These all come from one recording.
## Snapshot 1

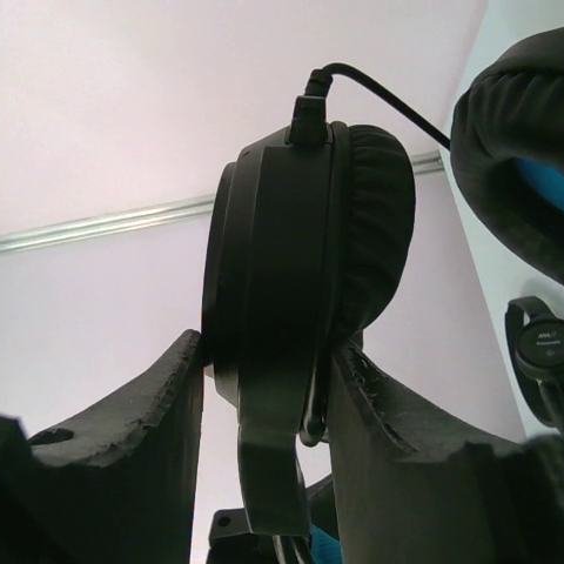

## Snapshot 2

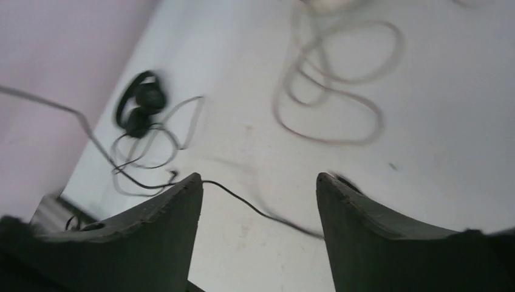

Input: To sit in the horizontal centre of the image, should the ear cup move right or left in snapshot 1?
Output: left
